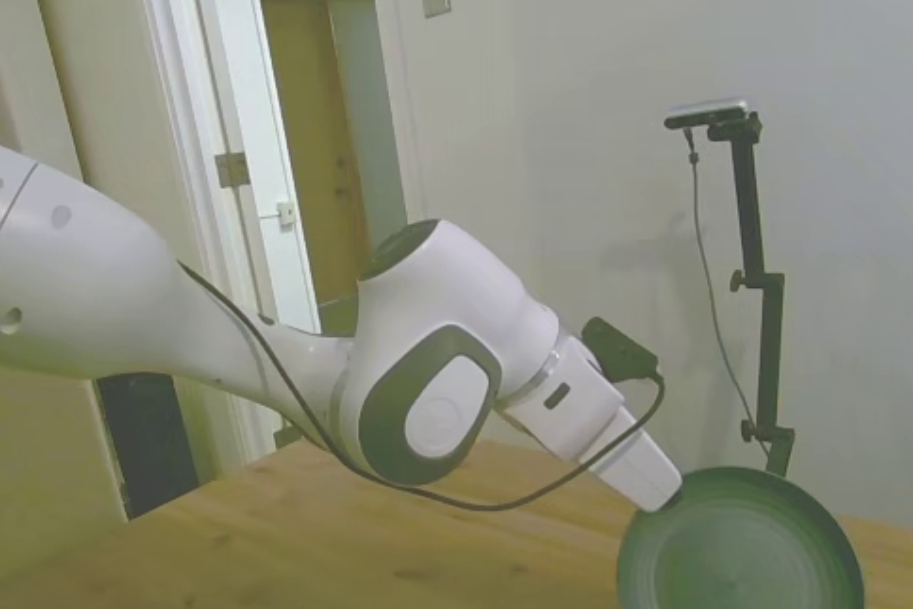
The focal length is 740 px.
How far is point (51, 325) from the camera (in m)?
0.368
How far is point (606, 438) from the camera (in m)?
0.514
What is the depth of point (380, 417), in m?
0.467
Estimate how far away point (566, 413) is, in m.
0.514
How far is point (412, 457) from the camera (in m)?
0.473
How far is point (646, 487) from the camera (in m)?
0.522
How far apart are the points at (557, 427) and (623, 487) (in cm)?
6.3
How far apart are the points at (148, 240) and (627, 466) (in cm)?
33.7
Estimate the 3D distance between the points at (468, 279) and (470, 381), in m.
0.068
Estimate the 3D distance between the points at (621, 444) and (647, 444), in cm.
1.9
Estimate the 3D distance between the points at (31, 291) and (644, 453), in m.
0.382
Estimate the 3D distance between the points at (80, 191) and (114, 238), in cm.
3.2
